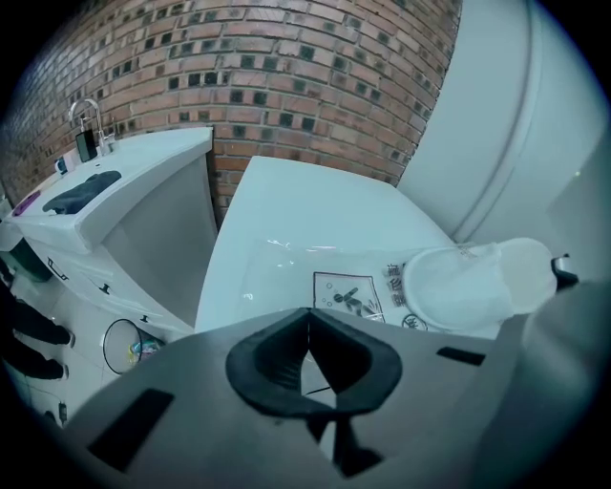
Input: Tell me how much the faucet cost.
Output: I can't tell the faucet's price from the photo.
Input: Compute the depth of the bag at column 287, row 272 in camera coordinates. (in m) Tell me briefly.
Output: It's 0.145 meters away.
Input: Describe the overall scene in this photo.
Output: A fisheye view shows a tiled-floor room with a brick-patterned wall, a white sink cabinet with a curved faucet, and a white surface in the middle. A clear plastic package with printed markings and a white rounded item lie near the gripper. Someone's dark-clothed legs are visible at the left edge.
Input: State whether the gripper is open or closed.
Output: The gripper's dark fingertips look closed, meeting at the tip with a gap between them further back.
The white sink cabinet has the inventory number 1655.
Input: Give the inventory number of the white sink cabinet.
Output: 1655
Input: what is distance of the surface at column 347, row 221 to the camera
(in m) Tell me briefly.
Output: The depth is 0.247 meters.
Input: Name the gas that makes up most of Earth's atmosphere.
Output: Nitrogen makes up most of Earth's atmosphere.
